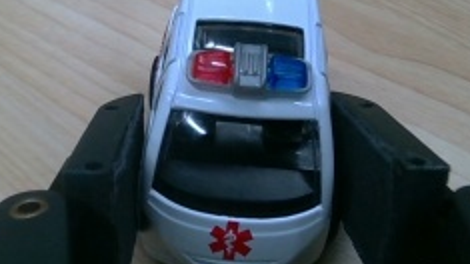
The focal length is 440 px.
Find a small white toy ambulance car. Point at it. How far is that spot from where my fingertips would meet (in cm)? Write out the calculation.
Where the fingertips would meet: pixel (233, 121), depth ≈ 11.2 cm
Small white toy ambulance car: pixel (237, 189), depth ≈ 7.6 cm
Forward = object depth - fingertip depth = 7.6 - 11.2 = -3.6 cm
Right of the fingertips ≈ -0.2 cm
Down from the fingertips ≈ 1.0 cm
Distance = sqrt(forward^2 + right^2 + down^2) = sqrt((-3.6)^2 + (-0.2)^2 + 1.0^2) = 3.7 cm
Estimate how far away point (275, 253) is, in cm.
7.5
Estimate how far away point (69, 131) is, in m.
0.116
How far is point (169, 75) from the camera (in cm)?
8.2
